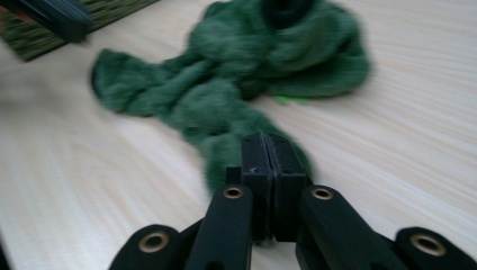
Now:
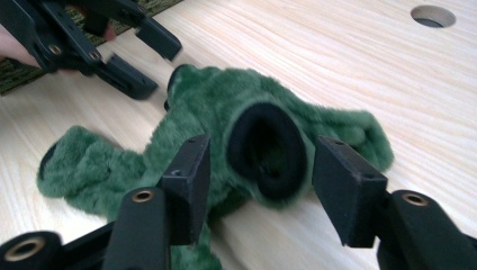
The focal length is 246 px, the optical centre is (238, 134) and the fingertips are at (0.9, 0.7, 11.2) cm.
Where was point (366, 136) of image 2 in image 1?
[338, 49]
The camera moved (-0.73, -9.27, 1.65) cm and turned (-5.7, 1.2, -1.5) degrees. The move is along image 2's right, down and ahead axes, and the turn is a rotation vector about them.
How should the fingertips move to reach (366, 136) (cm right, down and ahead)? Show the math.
Match in image 1: (338, 49)
Lens distortion: small
With the camera's turn undone = (338, 49) rotated by (5.7, -1.2, 1.5) degrees = (338, 24)
Disparity in y = 24 - 136 = -112 px
Pixels from centre = 24 - 134 = -110 px
Depth = (focal length * move down - pixels from centre * move ahead) / disparity = (246 * (-9.27) - (-110) * 1.65) / (-112) = (-2280.42 - (-181.5)) / (-112) = -2098.92 / (-112) = 18.7 cm
Right of the camera = (x - centre x) * depth / focal length = (366 - 238) * 18.7 / 246 = 9.7 cm
Down from the camera = (y - centre y) * depth / focal length = (136 - 134) * 18.7 / 246 = 0.2 cm
From the fingertips = (right, down, depth) - fingertips = (9.7, 0.2, 18.7) - (0.9, 0.7, 11.2) = (8.8, -0.5, 7.5) cm
Between the fingers? no
